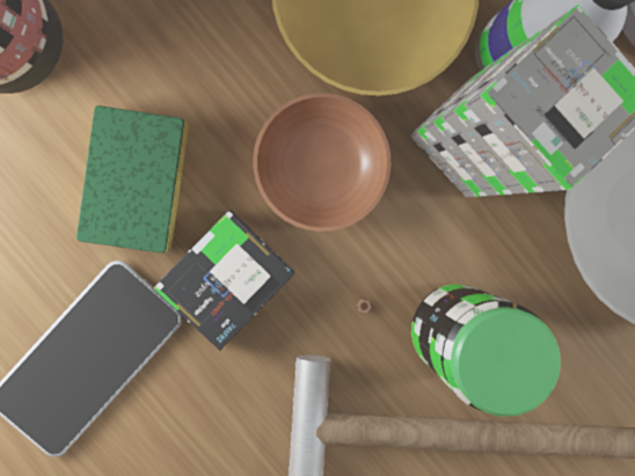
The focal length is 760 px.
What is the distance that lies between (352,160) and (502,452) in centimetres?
26.1

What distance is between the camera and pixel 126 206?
0.568 m

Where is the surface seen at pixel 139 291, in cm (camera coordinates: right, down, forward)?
(-13.8, 4.1, 59.5)

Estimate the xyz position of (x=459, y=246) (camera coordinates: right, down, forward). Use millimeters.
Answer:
(115, 7, 615)

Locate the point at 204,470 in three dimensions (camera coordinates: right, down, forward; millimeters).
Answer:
(-90, 186, 611)

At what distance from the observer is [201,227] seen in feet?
1.981

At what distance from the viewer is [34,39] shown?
0.532 metres

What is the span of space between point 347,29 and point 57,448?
15.70 inches

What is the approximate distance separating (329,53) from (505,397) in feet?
0.960

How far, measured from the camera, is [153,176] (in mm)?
568

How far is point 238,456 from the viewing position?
24.08 inches

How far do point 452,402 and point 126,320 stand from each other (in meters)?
0.269

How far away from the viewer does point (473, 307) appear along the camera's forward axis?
49.4 cm

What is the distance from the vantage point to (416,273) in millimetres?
614

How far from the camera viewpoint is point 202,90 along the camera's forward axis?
0.600 metres

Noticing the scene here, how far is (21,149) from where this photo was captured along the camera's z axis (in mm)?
594

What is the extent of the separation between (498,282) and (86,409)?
343 mm
